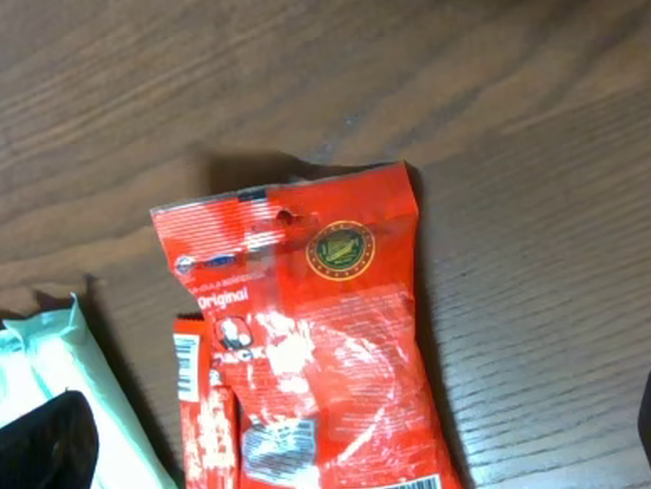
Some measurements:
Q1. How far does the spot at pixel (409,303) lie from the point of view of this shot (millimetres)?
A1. 222 millimetres

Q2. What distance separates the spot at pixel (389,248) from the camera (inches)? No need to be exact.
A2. 9 inches

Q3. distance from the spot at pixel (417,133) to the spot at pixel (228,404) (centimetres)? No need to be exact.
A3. 16 centimetres

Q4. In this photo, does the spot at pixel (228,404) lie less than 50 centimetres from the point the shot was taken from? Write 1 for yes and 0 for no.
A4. 1

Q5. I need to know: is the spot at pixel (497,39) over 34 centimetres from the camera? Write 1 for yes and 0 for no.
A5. 0

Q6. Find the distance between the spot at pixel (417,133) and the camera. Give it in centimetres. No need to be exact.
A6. 24 centimetres

